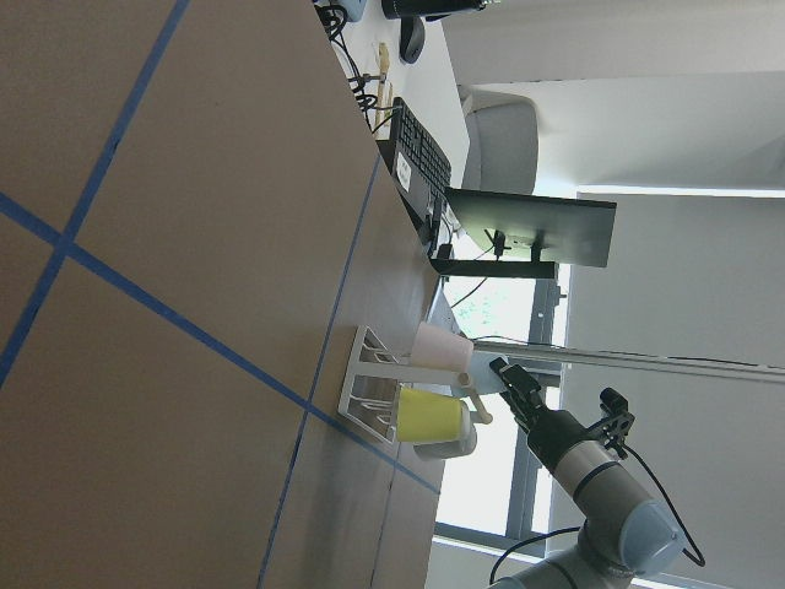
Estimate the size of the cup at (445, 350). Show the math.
Real span ≈ 8.3 cm
Endpoints: (413, 342), (470, 357)
Span in the image = √((470 − 413)² + (357 − 342)²) = 59 px
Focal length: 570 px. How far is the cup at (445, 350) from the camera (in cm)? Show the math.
Depth = focal length × real span ÷ span in the image = 570 × 8.3 ÷ 59 = 80.2 cm
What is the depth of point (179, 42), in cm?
45.3
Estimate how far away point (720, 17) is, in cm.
215.2
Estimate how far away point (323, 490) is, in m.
0.766
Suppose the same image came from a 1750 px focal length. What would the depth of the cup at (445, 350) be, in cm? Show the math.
Depth = focal length × real span ÷ span in the image = 1750 × 8.3 ÷ 59 = 246.2 cm
